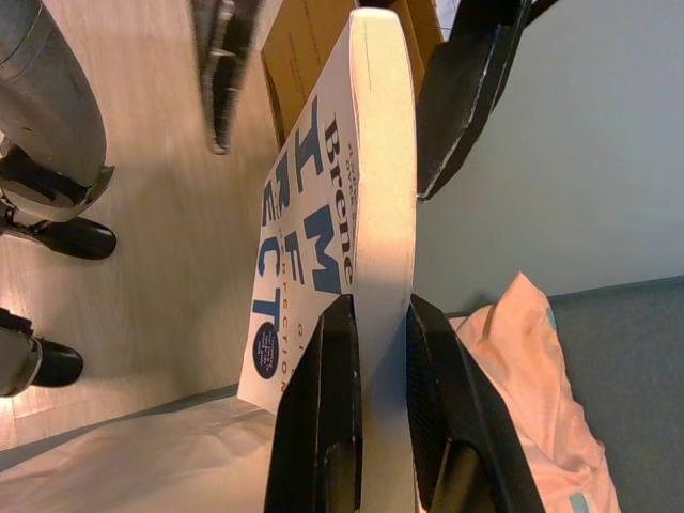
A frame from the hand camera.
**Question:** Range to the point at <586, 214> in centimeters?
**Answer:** About 61.0 cm.

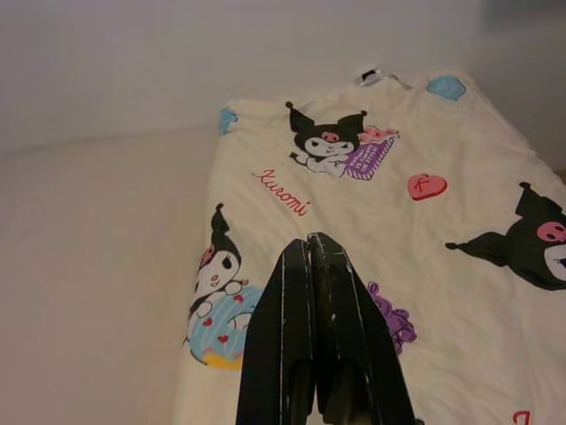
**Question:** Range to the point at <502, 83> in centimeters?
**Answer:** About 93.5 cm.

